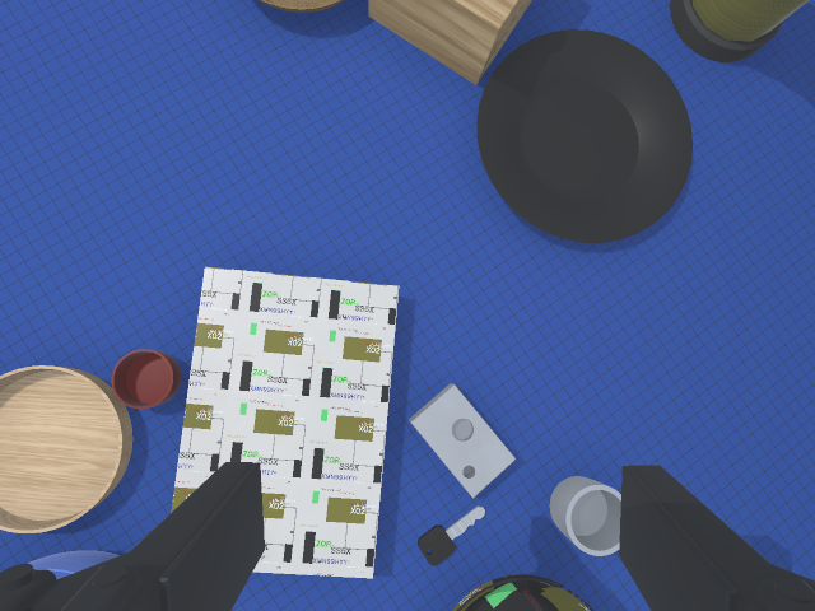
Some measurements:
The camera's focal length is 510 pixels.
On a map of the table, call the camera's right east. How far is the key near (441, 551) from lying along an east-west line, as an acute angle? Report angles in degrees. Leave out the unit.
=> 35
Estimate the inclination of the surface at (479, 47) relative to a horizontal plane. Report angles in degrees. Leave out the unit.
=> 90
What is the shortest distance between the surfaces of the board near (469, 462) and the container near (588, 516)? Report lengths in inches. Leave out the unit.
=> 1.6
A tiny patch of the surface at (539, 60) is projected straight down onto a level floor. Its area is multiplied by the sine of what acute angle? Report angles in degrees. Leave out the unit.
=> 75
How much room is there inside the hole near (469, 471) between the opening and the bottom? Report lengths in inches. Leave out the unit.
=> 0.5
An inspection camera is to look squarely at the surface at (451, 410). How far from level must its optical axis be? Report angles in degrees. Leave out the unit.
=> 90
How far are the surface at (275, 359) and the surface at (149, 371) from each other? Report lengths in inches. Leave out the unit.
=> 3.6
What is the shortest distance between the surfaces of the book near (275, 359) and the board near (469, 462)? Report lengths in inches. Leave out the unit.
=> 0.7
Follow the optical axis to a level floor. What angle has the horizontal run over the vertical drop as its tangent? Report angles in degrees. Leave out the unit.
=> 8
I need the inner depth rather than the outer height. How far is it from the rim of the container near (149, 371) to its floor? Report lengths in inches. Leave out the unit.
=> 0.6
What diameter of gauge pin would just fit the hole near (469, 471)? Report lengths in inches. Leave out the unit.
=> 0.3
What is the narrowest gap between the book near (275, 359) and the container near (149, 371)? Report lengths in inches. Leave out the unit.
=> 0.5
